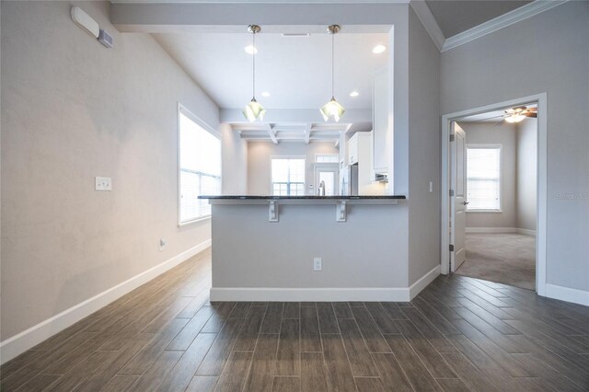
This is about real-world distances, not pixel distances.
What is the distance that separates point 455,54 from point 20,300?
4767mm

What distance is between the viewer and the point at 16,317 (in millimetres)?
1646

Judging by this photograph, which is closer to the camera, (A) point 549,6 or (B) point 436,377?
(B) point 436,377

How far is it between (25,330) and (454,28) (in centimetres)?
482

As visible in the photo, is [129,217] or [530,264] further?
[530,264]

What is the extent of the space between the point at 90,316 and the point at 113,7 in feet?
9.63

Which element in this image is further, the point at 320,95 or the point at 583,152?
the point at 320,95

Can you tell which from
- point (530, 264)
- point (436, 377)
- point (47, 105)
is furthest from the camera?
point (530, 264)

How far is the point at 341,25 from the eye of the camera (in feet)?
7.93

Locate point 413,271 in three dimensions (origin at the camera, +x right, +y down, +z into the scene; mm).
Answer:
(1232, 785, 2564)

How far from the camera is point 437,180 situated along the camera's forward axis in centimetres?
309

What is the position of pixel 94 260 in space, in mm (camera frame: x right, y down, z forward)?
(-1824, 591, 2260)

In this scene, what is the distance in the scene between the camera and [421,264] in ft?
8.91

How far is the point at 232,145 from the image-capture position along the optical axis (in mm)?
6805

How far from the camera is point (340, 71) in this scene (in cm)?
387

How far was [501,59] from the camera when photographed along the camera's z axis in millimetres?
2783

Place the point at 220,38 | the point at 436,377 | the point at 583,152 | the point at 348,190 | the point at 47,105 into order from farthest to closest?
the point at 348,190
the point at 220,38
the point at 583,152
the point at 47,105
the point at 436,377

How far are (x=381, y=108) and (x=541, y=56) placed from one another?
5.24ft

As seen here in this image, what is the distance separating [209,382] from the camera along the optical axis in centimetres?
140

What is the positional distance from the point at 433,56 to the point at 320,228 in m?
2.50

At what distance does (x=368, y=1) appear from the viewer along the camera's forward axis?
241 cm

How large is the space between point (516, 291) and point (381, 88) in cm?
282

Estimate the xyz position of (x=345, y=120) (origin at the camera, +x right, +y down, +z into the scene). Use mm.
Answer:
(1146, -1704, 5566)
